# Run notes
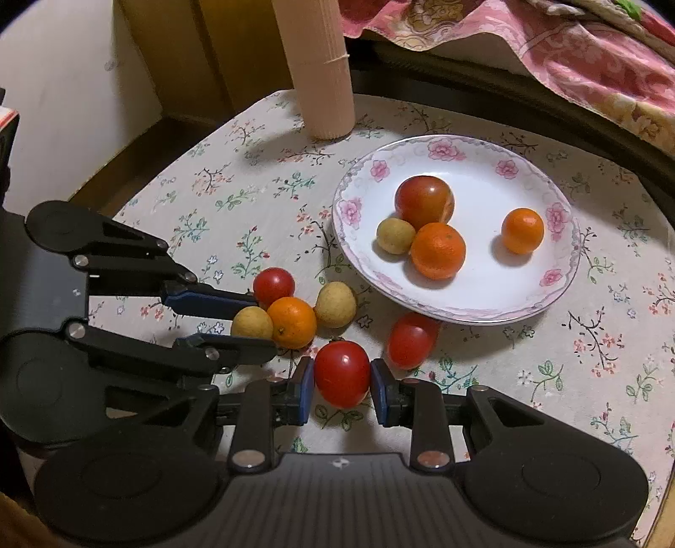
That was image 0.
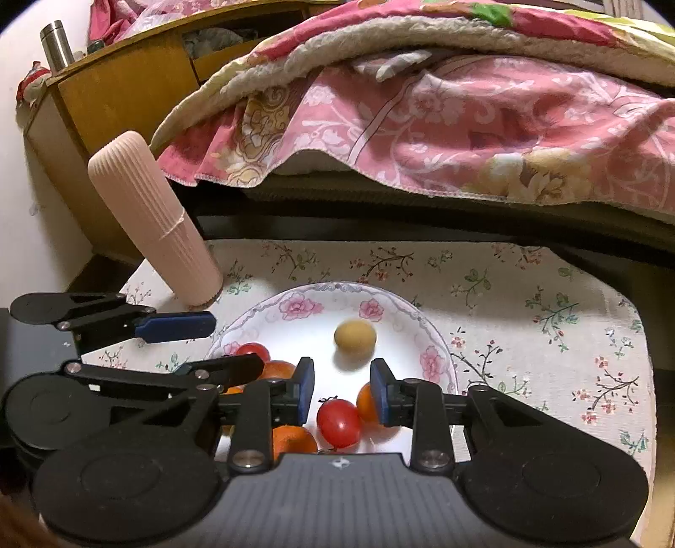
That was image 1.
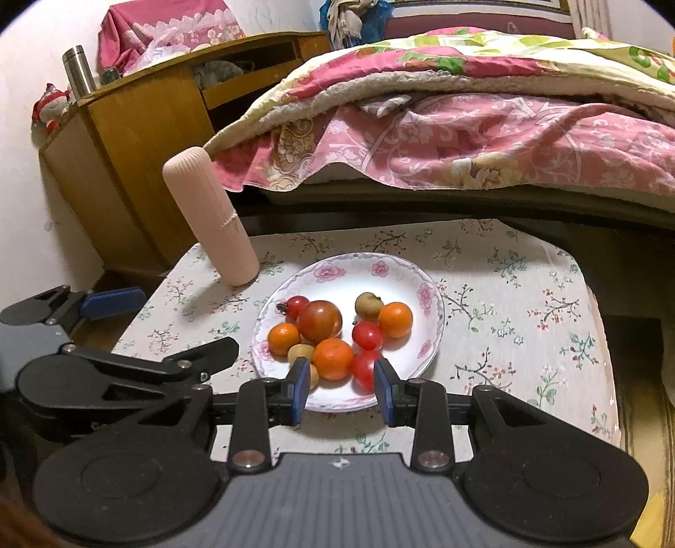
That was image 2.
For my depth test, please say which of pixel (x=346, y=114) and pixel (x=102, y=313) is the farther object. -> pixel (x=346, y=114)
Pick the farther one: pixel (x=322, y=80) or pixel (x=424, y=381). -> pixel (x=322, y=80)
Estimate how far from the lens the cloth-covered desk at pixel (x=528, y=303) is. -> 27.3 cm
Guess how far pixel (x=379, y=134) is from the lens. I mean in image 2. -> 31.0 cm
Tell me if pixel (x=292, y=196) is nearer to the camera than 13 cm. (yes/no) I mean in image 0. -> no
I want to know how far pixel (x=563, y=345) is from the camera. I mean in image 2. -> 23.0 cm
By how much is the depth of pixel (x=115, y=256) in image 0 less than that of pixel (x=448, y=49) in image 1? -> 3.2 cm
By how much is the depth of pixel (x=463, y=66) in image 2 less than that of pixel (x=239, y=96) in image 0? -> 33.4 cm
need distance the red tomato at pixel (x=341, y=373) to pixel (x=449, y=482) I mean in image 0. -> 9.3 cm
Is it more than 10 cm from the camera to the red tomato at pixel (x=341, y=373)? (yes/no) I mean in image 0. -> yes
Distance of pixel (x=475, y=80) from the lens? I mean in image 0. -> 24.9 cm
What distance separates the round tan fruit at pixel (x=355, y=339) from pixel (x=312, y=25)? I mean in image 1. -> 23.8 cm
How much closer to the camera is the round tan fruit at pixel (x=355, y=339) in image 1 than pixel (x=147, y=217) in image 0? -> 8.2 cm
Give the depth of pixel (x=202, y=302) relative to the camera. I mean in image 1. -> 30.2 cm
